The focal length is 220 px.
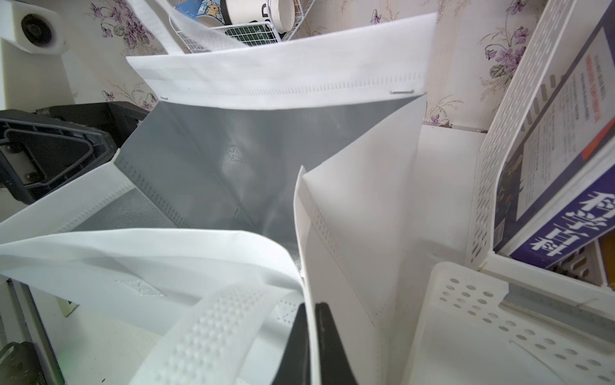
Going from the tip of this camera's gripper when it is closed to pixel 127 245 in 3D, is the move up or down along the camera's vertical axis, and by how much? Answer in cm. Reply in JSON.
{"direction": "up", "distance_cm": 2.4}

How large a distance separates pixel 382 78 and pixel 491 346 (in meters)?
0.302

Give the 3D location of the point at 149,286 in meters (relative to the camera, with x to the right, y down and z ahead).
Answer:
(-0.103, 0.057, 0.138)

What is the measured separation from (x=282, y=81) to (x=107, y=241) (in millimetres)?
124

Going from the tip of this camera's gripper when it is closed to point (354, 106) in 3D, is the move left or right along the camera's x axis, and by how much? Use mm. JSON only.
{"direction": "right", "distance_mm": 27}

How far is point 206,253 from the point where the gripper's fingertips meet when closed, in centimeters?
5.7

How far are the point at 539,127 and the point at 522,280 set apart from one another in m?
0.159

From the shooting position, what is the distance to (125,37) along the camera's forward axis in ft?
1.753

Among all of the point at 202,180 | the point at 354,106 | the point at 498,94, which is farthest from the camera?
the point at 498,94

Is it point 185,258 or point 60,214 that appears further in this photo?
point 60,214

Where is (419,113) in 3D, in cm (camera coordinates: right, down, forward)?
(5.7, -3.8, 11.2)

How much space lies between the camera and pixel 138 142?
0.182 metres

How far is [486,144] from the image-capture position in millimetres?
382

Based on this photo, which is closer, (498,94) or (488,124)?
(498,94)

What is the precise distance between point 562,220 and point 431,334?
172 millimetres

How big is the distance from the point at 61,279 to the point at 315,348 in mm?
185

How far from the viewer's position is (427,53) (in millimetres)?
97

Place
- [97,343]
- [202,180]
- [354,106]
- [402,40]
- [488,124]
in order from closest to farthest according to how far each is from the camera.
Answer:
[402,40] < [354,106] < [202,180] < [97,343] < [488,124]

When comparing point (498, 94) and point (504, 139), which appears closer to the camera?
point (504, 139)

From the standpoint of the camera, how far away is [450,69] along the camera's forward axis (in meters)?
0.448

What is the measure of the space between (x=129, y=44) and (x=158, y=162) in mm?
569

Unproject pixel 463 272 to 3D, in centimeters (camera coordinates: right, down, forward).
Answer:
(15.6, 7.7, 21.8)

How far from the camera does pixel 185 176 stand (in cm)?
22.0

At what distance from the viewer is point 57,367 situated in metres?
0.331

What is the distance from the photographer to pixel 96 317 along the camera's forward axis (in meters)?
0.372

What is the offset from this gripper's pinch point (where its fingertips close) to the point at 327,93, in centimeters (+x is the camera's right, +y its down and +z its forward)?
(1.0, -10.4, 3.2)

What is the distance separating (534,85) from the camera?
0.768 ft
